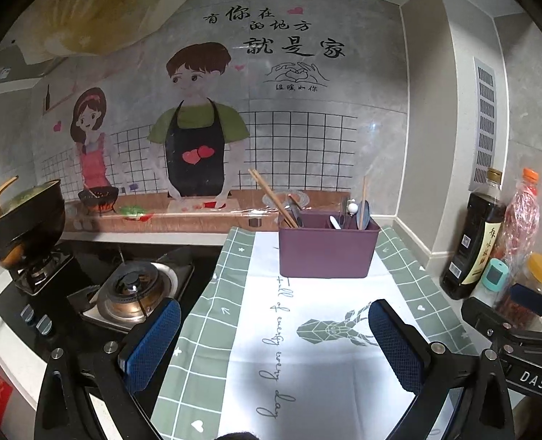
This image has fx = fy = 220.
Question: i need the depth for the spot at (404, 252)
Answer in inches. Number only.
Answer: 17.5

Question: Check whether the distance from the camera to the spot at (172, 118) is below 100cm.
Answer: Yes

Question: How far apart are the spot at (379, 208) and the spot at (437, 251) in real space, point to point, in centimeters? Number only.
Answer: 21.1

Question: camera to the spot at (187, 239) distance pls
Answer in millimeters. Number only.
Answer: 559

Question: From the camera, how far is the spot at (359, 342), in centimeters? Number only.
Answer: 26.9

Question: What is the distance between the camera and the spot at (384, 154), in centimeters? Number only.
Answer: 49.6

